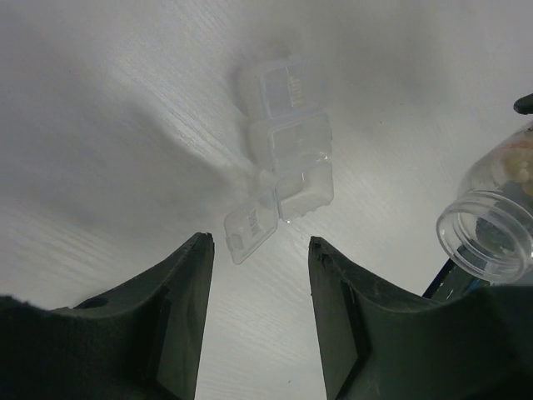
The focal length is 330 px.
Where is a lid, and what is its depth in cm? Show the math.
Pixel: (252, 222)
Edges: (227, 245), (276, 200)
Span in pixels = √((276 - 227)² + (245 - 200)²) = 67 px
Real span ≈ 4.1 cm
Distance = focal length · real span / span in pixels = 330 · 4.1 / 67 = 20.2 cm
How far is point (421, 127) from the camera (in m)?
0.253
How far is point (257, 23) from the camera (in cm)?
16.5
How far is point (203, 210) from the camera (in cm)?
18.4
